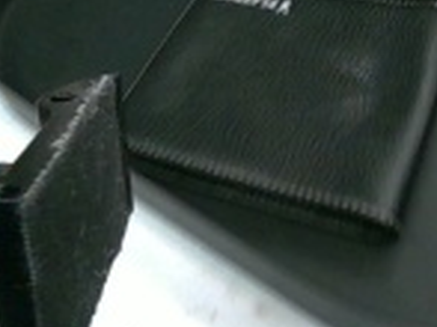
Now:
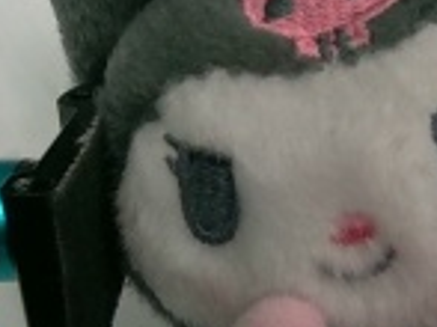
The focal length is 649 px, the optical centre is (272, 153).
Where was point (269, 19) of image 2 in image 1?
out of view
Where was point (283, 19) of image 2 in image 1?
out of view
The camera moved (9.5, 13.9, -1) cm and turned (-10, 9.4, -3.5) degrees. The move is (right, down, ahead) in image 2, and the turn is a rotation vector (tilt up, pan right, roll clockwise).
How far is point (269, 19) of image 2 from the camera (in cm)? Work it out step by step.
Match in image 1: out of view, so can't triangulate
Depth by eye ≈ 8.1 cm
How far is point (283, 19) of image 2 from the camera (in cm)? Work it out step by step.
Match in image 1: out of view, so can't triangulate
Depth by eye ≈ 8.0 cm
